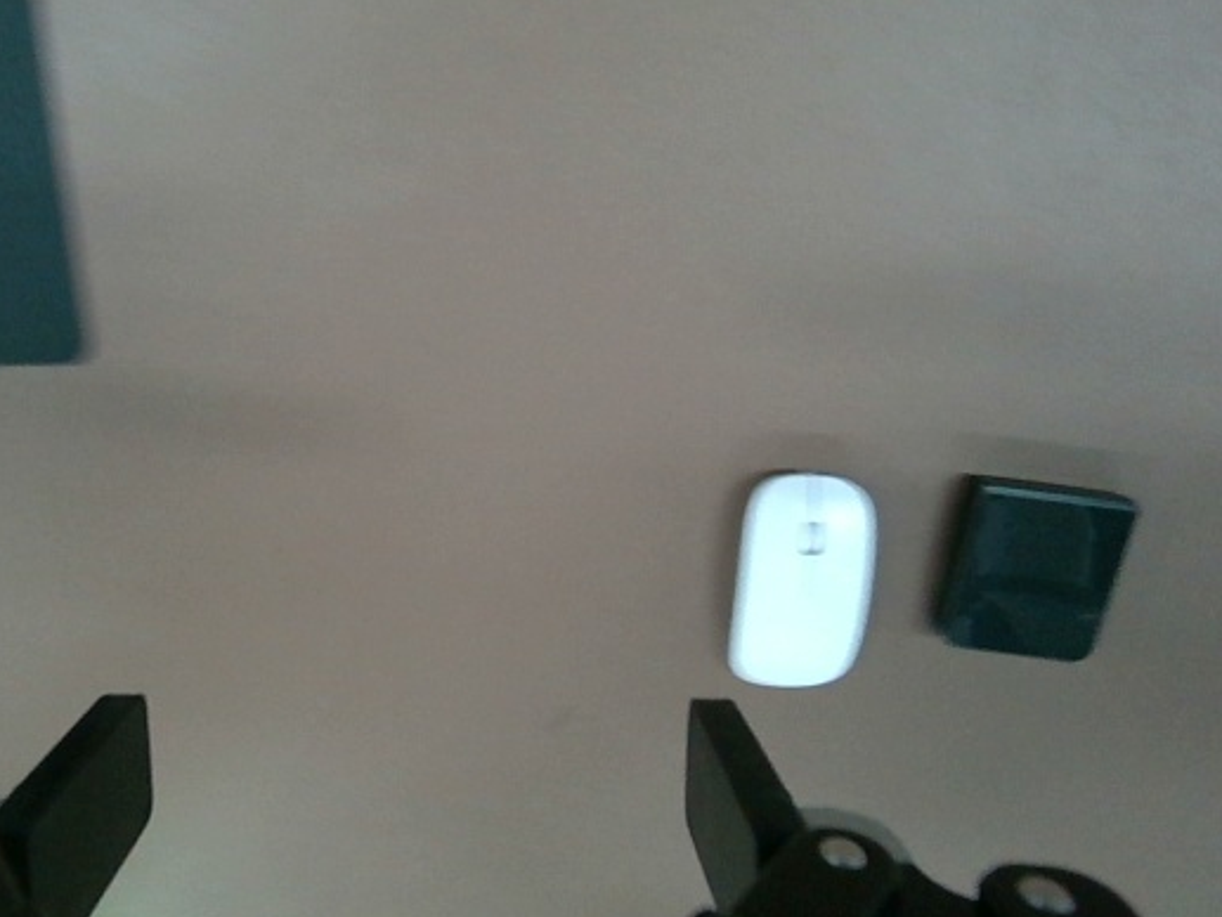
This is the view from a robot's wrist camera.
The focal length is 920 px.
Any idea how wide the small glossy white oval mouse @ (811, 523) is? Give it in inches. around 2.5 in
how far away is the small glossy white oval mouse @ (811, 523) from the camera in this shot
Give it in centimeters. around 42.3 cm
